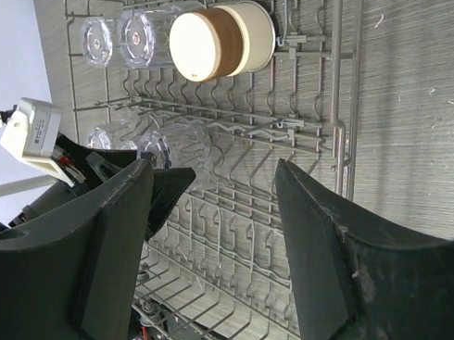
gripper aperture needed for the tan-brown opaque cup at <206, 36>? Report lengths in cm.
Approximately 7.1 centimetres

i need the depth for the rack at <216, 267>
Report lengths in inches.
Approximately 20.4 inches

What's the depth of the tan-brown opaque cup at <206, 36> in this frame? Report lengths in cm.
Approximately 32.5 centimetres

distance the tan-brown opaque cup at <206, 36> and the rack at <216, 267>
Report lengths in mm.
Approximately 343 millimetres

